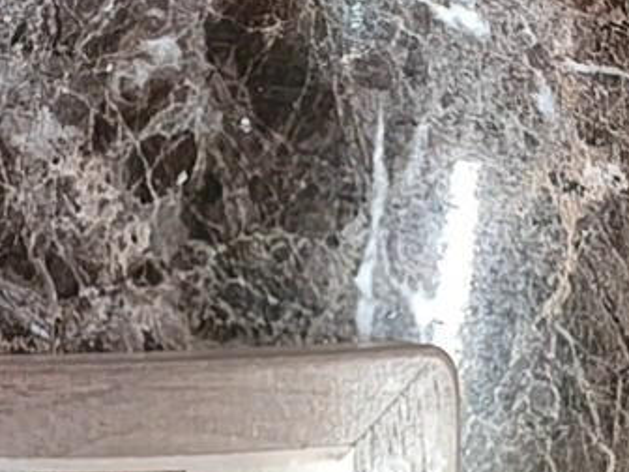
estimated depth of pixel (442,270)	154 mm
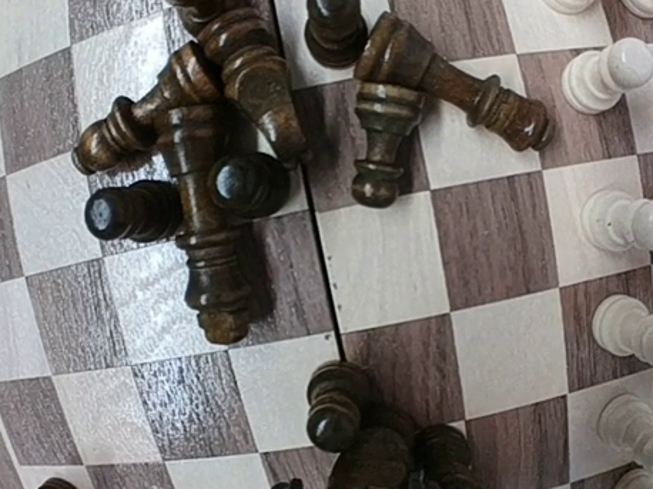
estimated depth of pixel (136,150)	115 mm
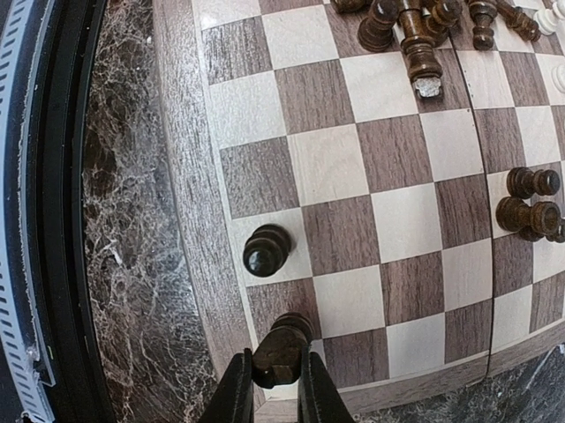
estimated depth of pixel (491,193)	116 mm
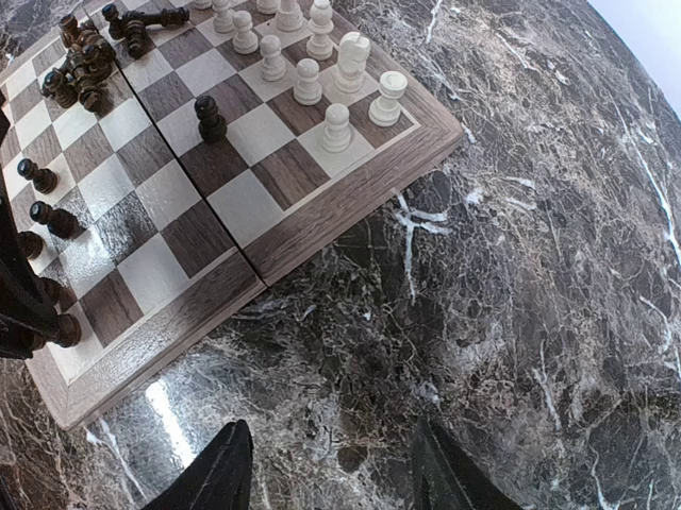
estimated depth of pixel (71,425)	146 mm
